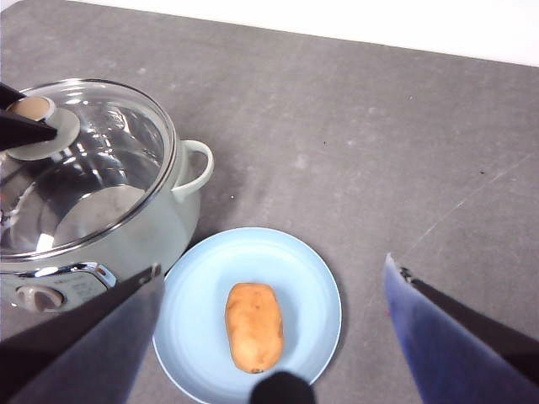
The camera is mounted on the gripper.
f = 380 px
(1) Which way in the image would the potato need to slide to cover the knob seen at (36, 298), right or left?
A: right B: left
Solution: B
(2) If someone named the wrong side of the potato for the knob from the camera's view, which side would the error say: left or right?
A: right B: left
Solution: A
